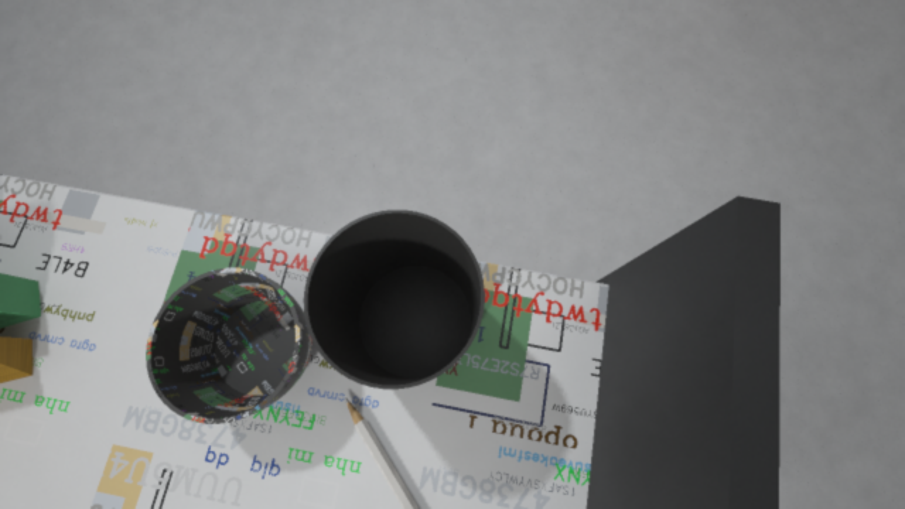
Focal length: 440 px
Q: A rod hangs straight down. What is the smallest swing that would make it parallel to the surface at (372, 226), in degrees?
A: 0
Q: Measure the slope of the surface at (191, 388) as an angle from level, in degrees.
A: 80
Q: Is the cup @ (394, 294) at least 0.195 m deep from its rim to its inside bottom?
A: Nope.
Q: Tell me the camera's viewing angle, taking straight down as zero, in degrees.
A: 14
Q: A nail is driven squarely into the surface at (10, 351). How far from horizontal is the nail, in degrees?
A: 0
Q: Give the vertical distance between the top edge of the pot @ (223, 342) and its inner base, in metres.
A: 0.062
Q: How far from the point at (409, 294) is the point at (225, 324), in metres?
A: 0.153
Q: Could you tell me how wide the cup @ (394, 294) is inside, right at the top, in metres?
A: 0.095
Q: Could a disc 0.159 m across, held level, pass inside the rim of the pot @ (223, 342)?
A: Nope.
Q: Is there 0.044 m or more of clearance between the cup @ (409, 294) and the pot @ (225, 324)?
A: Nope.
